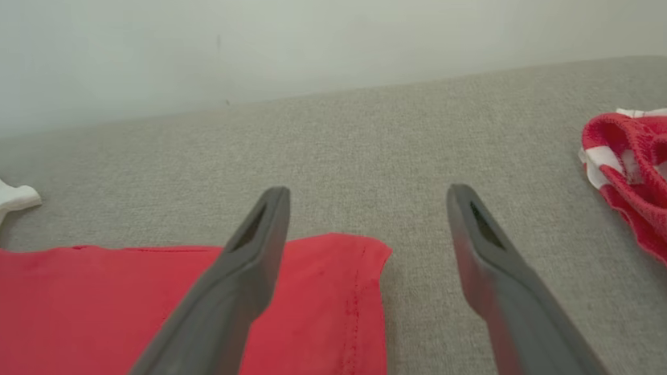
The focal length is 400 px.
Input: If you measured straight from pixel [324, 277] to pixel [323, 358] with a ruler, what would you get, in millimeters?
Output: 42 mm
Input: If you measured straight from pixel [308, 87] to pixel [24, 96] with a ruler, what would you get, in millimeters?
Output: 410 mm
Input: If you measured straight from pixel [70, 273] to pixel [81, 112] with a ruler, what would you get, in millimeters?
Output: 467 mm
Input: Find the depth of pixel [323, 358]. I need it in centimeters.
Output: 17.2 cm
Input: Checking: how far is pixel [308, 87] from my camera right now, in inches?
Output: 21.6 in
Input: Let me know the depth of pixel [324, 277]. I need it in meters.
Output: 0.203 m
